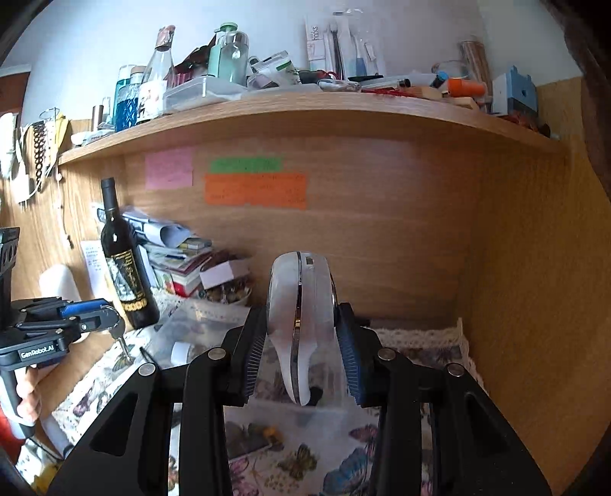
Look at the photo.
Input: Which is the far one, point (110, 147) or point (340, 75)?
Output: point (340, 75)
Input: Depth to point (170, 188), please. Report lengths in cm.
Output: 45.3
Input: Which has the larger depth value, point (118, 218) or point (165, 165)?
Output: point (165, 165)
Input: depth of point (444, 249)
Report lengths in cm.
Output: 37.1
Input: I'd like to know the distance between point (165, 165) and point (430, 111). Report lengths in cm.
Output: 50.1
